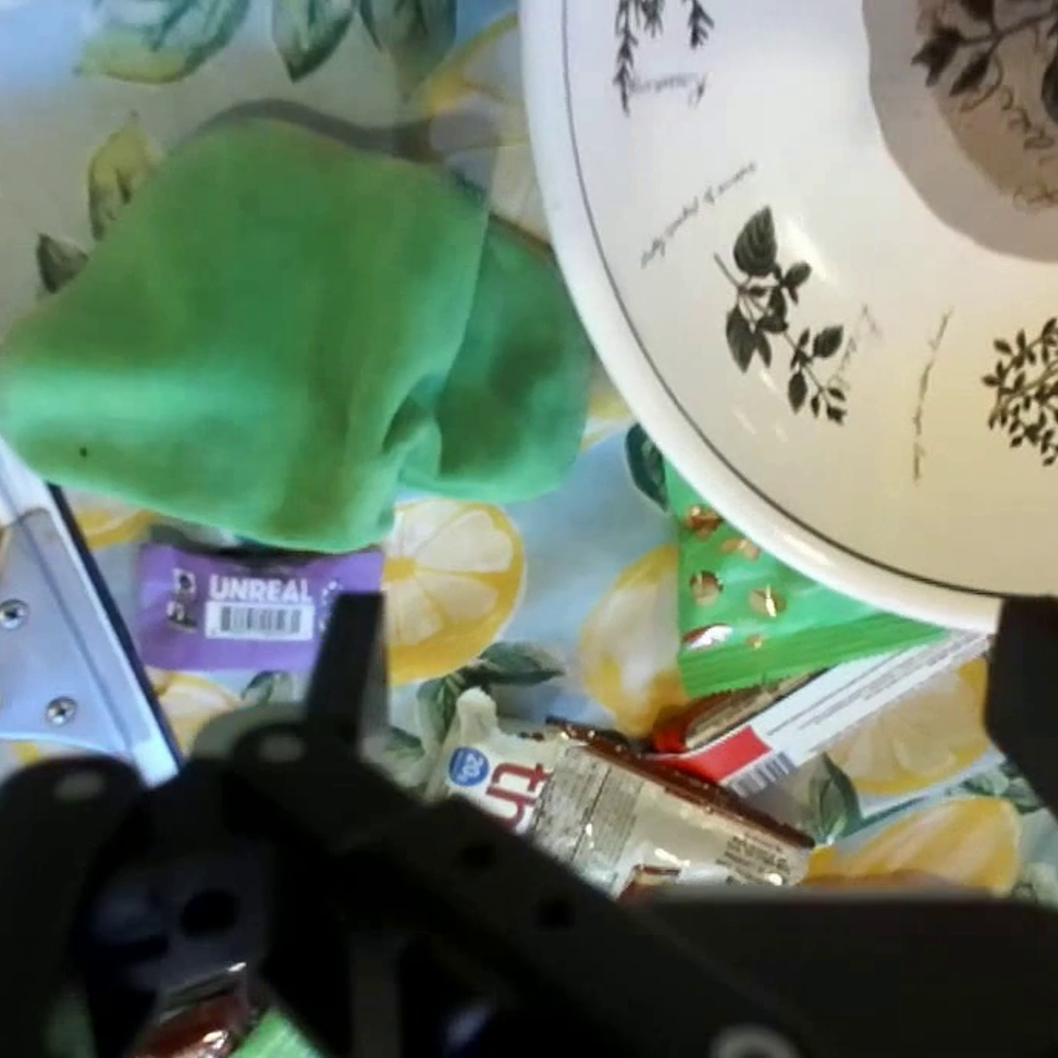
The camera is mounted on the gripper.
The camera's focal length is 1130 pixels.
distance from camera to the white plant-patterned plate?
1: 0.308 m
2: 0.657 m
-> 1
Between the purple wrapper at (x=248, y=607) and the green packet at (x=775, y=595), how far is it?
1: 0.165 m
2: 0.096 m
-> 1
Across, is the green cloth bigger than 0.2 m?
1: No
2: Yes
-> 1
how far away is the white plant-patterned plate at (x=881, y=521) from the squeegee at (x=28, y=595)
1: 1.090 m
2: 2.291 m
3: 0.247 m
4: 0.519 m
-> 3
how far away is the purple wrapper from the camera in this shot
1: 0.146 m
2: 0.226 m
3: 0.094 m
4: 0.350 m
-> 4
